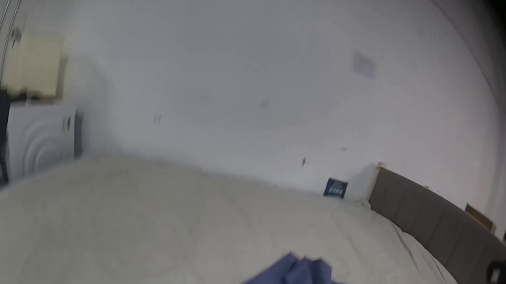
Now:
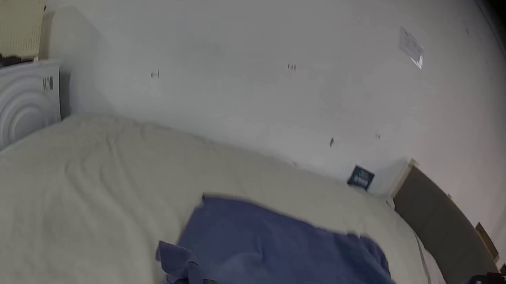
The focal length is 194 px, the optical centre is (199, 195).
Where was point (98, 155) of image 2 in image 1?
[120, 182]
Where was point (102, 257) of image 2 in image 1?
[142, 243]
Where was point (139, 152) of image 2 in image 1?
[152, 181]
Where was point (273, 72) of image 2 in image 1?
[254, 112]
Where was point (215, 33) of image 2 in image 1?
[205, 83]
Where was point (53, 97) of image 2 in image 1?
[69, 136]
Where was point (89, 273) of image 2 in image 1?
[133, 253]
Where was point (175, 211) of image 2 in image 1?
[190, 216]
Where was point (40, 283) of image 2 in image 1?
[92, 261]
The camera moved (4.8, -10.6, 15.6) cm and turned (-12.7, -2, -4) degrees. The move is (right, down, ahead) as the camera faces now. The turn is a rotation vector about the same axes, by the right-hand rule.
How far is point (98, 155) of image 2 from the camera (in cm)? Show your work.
Same point in image 1: (120, 182)
Lens distortion: too large to triangulate
Estimated depth ≈ 58.9 cm
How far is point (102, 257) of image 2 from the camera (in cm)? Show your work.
Same point in image 1: (142, 243)
Lens distortion: too large to triangulate
Estimated depth ≈ 31.2 cm
